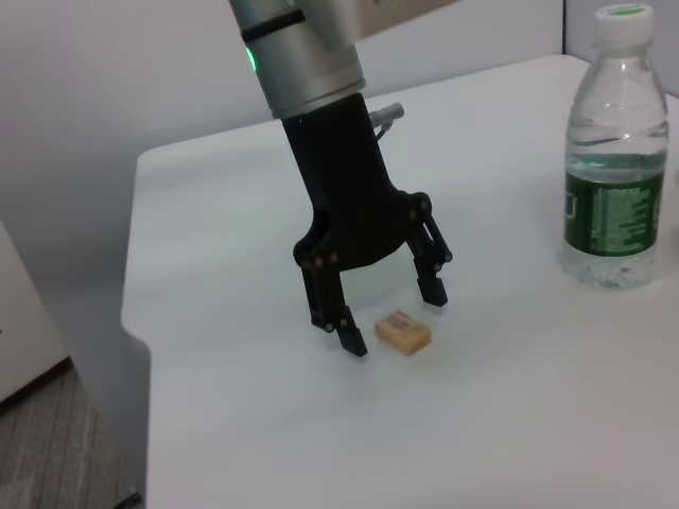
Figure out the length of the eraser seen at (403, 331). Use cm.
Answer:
It comes to about 3.5 cm.
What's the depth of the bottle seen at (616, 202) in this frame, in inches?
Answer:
16.3 in, roughly.
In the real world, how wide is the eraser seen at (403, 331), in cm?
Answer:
I'd estimate 2.4 cm.
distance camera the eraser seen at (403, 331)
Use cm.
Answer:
Maybe 42.1 cm.
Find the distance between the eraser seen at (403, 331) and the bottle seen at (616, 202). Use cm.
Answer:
It's about 15.9 cm.
